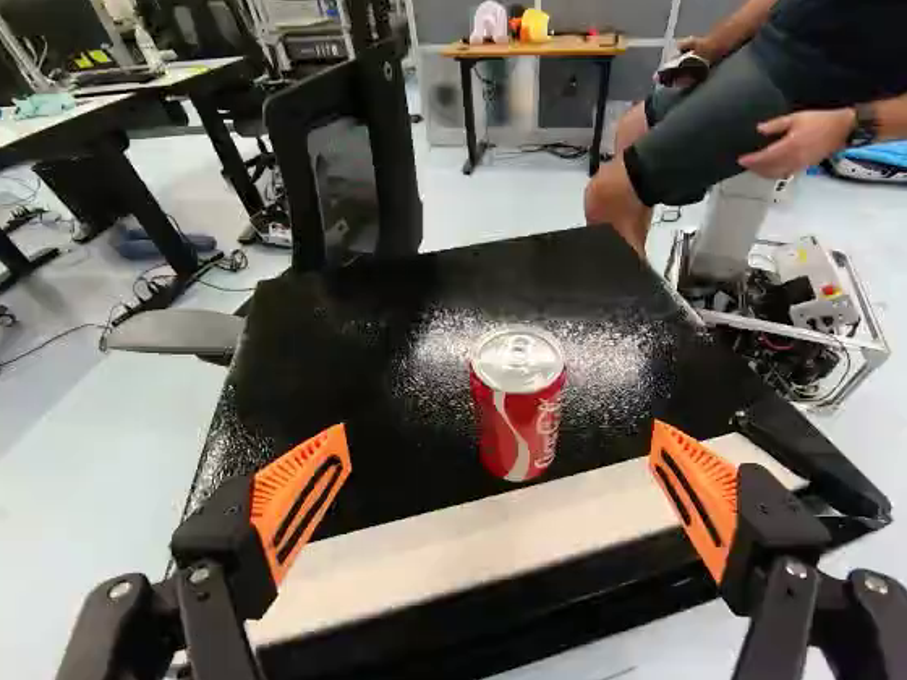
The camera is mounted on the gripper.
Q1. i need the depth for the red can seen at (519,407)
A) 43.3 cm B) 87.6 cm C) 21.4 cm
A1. C)

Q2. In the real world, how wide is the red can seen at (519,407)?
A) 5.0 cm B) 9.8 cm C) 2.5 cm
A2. A)

